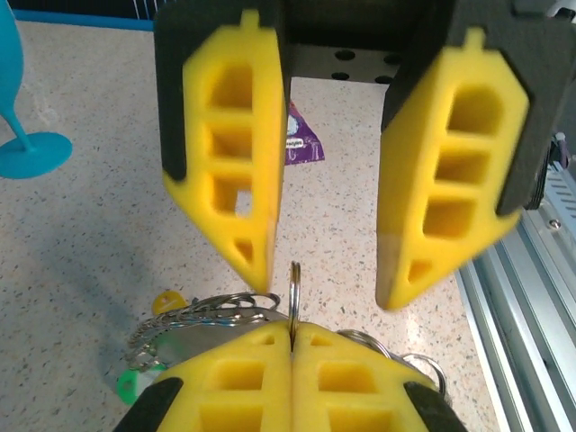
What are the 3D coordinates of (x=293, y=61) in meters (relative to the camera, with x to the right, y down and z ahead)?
(0.002, -0.051, 0.115)

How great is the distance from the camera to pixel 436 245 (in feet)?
0.263

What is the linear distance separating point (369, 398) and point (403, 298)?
1.26 inches

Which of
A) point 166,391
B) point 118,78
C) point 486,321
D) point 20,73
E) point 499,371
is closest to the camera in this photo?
point 166,391

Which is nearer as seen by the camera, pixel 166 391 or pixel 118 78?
pixel 166 391

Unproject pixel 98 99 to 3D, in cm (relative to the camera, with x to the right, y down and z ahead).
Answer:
(-23.9, -14.6, 43.8)

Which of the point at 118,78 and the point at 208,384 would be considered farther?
the point at 118,78

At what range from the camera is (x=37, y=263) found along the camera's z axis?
0.914ft

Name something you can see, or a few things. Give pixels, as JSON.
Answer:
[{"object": "thin silvery metal keyring", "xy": [294, 283]}]

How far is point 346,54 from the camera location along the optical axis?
10.9cm

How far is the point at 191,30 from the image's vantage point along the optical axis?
0.235ft

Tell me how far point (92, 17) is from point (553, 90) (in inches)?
30.18

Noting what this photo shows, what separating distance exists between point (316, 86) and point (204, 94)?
0.445 m

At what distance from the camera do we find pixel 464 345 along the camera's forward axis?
25.3cm

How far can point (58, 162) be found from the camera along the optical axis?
1.166 ft

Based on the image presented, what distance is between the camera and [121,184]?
343 mm

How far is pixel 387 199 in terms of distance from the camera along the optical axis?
0.328 feet

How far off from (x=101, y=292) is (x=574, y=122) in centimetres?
60.4
